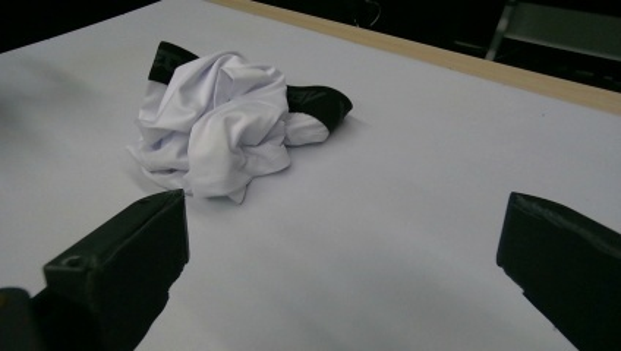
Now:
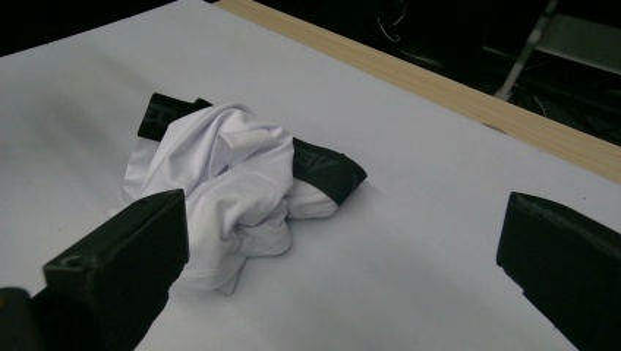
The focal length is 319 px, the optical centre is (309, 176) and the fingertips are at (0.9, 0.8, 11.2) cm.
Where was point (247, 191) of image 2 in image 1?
[249, 111]
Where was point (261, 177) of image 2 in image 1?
[260, 103]
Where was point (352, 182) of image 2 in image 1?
[340, 109]
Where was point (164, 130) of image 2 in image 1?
[172, 74]
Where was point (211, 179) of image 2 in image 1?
[216, 107]
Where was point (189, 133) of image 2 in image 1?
[194, 72]
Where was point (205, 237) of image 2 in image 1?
[216, 146]
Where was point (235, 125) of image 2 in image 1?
[234, 64]
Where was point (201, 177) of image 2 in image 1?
[208, 106]
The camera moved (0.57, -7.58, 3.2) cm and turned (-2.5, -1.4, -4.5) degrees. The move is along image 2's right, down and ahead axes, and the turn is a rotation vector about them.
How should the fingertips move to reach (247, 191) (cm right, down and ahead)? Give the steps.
Same point in image 1: (249, 111)
Lens distortion: small
Corrected for the turn = (249, 111) rotated by (2.5, 1.4, 4.5) degrees = (262, 92)
Disparity in y = 92 - 191 = -99 px
Pixels from centre = 92 - 176 = -84 px
Depth = (focal length · move down - pixels from centre · move ahead) / disparity = (319 · (-7.58) - (-84) · 3.2) / (-99) = (-2418.02 - (-268.8)) / (-99) = -2149.22 / (-99) = 21.7 cm
Right of the camera = (x - centre x) · depth / focal length = (247 - 309) · 21.7 / 319 = -4.2 cm
Down from the camera = (y - centre y) · depth / focal length = (191 - 176) · 21.7 / 319 = 1.0 cm
Offset = (right, down, depth) - fingertips = (-4.2, 1.0, 21.7) - (0.9, 0.8, 11.2) = (-5.1, 0.2, 10.5) cm
Would closing now pinch that exact spot? no
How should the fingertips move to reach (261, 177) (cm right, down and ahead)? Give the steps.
Same point in image 1: (260, 103)
Lens distortion: small
Corrected for the turn = (260, 103) rotated by (2.5, 1.4, 4.5) degrees = (274, 85)
Disparity in y = 85 - 177 = -92 px
Pixels from centre = 85 - 176 = -91 px
Depth = (focal length · move down - pixels from centre · move ahead) / disparity = (319 · (-7.58) - (-91) · 3.2) / (-92) = (-2418.02 - (-291.2)) / (-92) = -2126.82 / (-92) = 23.1 cm
Right of the camera = (x - centre x) · depth / focal length = (261 - 309) · 23.1 / 319 = -3.5 cm
Down from the camera = (y - centre y) · depth / focal length = (177 - 176) · 23.1 / 319 = 0.1 cm
Offset = (right, down, depth) - fingertips = (-3.5, 0.1, 23.1) - (0.9, 0.8, 11.2) = (-4.4, -0.7, 11.9) cm
Would closing now pinch that exact spot? no
